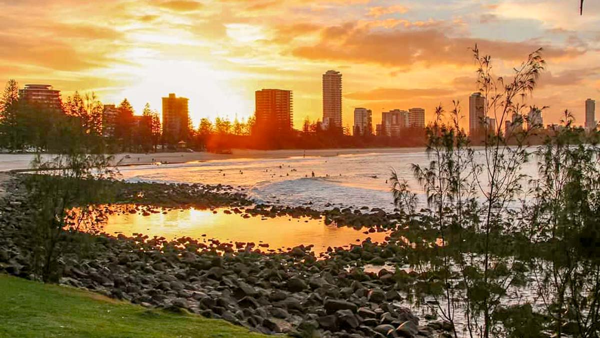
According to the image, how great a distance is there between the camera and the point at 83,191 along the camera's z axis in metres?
12.1

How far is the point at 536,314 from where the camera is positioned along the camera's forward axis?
294 inches

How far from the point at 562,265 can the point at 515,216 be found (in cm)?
155

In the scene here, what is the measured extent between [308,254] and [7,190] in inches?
1075

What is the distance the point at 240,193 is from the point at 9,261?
3237 centimetres

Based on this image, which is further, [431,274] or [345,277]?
[345,277]

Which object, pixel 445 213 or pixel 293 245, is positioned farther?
pixel 293 245

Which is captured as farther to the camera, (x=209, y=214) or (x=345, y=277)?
(x=209, y=214)

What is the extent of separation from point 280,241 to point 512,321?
16.0 m

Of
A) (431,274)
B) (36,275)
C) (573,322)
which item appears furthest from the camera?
(36,275)

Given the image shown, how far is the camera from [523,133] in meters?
8.51

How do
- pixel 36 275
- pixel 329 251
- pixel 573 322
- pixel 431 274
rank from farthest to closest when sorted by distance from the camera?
pixel 329 251
pixel 36 275
pixel 431 274
pixel 573 322

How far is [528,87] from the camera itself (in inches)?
333

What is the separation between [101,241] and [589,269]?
16.5 m

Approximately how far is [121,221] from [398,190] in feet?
73.2

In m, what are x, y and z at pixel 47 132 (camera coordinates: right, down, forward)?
(-5.91, -0.86, 13.09)

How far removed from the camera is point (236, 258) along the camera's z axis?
18.0m

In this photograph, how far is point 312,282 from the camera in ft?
48.3

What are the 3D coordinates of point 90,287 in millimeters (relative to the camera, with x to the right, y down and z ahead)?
(-4681, 2633, 12461)

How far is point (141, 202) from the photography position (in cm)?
3834

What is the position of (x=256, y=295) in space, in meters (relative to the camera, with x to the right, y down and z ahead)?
(-1.02, 2.94, 13.02)

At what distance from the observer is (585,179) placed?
23.5 feet

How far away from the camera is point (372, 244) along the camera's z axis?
2141 cm
